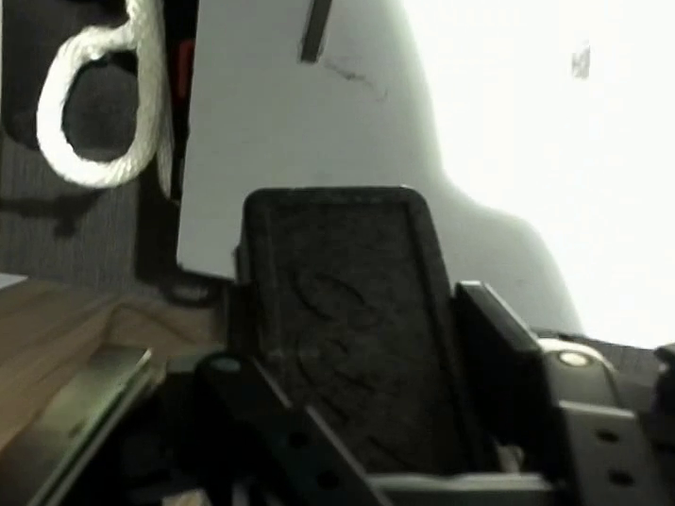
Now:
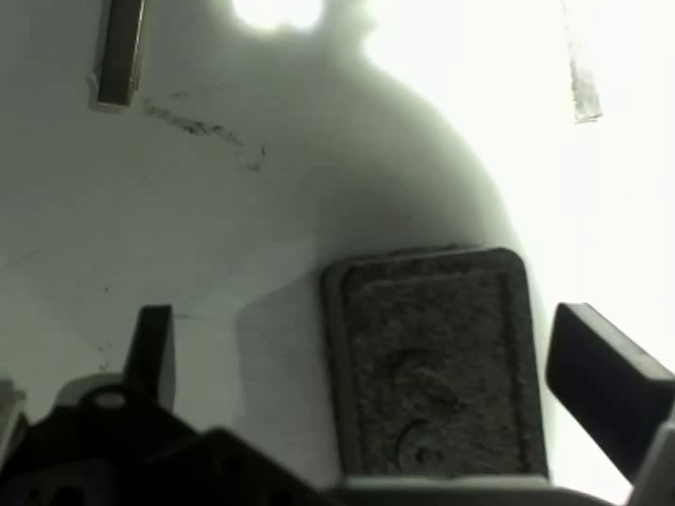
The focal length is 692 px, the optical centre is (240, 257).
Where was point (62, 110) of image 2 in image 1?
[283, 63]
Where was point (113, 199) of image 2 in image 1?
[304, 112]
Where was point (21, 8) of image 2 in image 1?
[267, 4]
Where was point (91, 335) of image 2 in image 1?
[286, 181]
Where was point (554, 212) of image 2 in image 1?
[544, 141]
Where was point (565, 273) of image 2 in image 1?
[543, 176]
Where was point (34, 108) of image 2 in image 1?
[269, 60]
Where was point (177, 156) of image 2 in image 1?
[339, 92]
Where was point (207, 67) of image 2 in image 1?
[361, 44]
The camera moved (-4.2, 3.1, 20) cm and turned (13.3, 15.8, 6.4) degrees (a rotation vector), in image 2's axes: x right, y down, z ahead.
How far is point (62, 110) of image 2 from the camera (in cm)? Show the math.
In image 1: (283, 63)
Lens distortion: small
Without the rotation = (283, 63) rotated by (-13.3, -15.8, -6.4) degrees = (78, 234)
Parallax in y = 234 - 110 = 124 px
Pixels from centre = 234 - 257 = -23 px
Depth = (focal length * move down - pixels from centre * move ahead) / parallax = (692 * 3.1 - (-23) * 20) / 124 = (2145.2 - (-460)) / 124 = 2605.2 / 124 = 21.0 cm
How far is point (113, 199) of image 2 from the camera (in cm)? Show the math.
In image 1: (304, 112)
Lens distortion: small
Without the rotation = (304, 112) rotated by (-13.3, -15.8, -6.4) degrees = (104, 279)
Parallax in y = 279 - 199 = 80 px
Pixels from centre = 279 - 257 = 22 px
Depth = (focal length * move down - pixels from centre * move ahead) / parallax = (692 * 3.1 - 22 * 20) / 80 = (2145.2 - 440) / 80 = 1705.2 / 80 = 21.3 cm
